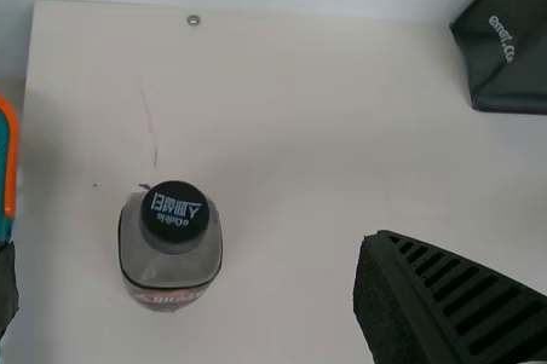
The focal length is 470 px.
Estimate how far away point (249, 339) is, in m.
0.406
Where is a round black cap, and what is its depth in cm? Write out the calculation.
Position in the image: (176, 211)
Edge pixels: (140, 213), (208, 213)
Size in pixels = 208 - 140 = 68 px
Physical size ≈ 3.7 cm
Depth = focal length · physical size / size in pixels = 470 · 3.7 / 68 = 25.6 cm
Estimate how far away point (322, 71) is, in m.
0.520
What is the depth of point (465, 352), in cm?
7.5
